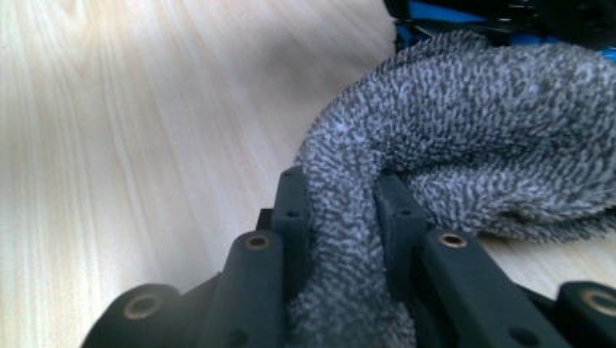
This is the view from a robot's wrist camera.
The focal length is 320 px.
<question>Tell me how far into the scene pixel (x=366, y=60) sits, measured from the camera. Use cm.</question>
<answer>15.6 cm.</answer>
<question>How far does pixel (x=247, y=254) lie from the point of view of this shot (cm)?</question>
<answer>6.5 cm.</answer>
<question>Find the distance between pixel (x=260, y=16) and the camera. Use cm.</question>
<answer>18.5 cm.</answer>
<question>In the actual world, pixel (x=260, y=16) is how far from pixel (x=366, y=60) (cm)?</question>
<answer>7.4 cm.</answer>
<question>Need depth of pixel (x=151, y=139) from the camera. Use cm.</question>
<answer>16.2 cm.</answer>
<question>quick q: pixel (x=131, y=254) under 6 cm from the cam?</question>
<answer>No.</answer>
